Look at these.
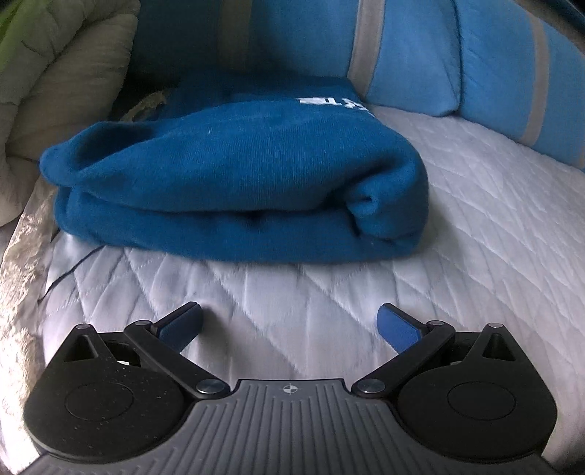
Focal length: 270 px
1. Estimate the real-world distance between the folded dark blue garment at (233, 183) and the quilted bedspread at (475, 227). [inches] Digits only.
8.1
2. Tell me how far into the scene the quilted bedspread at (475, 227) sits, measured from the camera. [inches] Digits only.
7.8
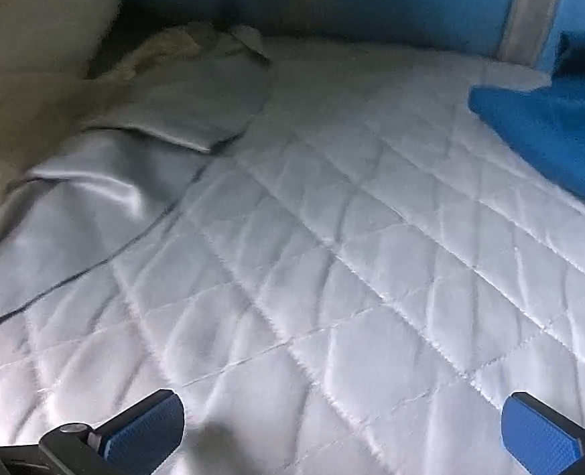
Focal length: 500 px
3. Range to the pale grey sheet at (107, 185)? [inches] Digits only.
9.9
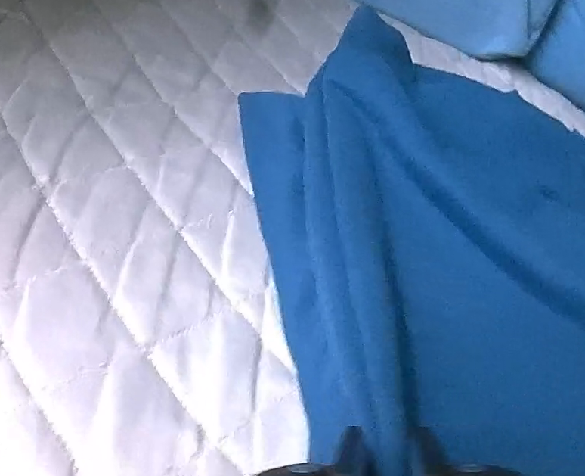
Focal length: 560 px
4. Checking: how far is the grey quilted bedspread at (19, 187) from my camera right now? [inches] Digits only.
8.6
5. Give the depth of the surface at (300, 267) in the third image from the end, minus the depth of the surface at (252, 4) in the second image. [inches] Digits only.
-10.1
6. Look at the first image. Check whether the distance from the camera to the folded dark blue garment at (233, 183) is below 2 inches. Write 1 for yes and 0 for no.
0
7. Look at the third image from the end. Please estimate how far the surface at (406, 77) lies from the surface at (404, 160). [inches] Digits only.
13.8
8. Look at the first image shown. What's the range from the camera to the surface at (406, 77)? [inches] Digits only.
13.6
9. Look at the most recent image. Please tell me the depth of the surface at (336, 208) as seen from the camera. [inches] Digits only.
9.2
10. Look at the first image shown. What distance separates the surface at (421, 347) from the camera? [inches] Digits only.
3.0
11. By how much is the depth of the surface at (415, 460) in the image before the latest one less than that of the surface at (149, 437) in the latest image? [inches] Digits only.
1.5
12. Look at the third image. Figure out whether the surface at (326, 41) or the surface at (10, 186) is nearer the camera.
surface at (10, 186)
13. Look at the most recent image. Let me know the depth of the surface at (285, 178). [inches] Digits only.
10.1
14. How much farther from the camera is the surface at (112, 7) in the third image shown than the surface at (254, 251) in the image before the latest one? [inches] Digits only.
4.2
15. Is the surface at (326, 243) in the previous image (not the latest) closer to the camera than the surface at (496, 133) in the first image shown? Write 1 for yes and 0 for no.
1
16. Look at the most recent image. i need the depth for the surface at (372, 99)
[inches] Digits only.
11.4
